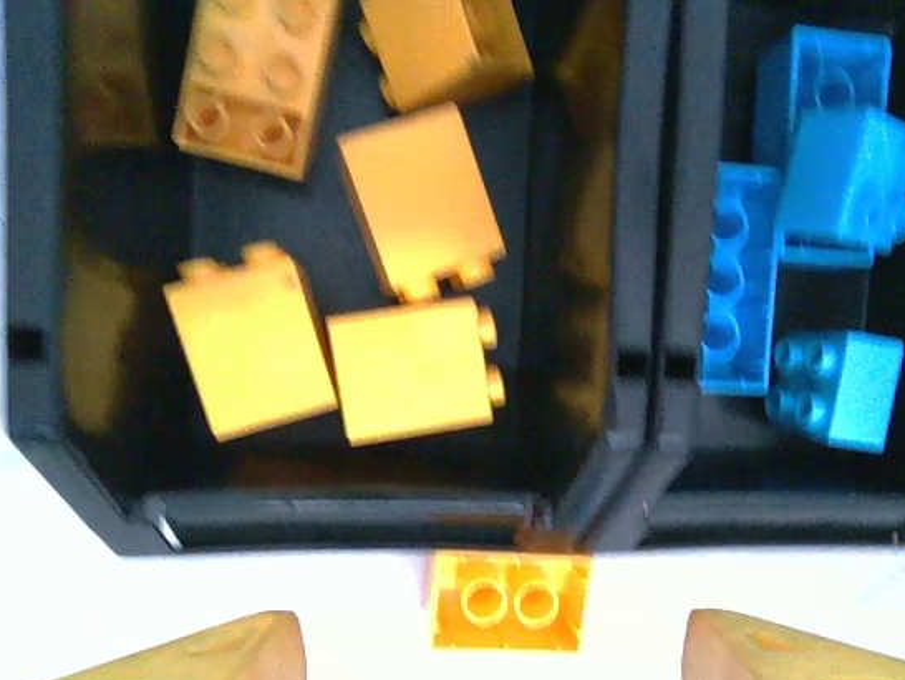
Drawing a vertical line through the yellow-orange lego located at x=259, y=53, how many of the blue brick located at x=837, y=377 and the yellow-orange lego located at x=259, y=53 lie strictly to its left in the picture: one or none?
none
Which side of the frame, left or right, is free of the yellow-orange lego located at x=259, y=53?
right
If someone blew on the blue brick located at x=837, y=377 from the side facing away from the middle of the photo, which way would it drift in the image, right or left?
left
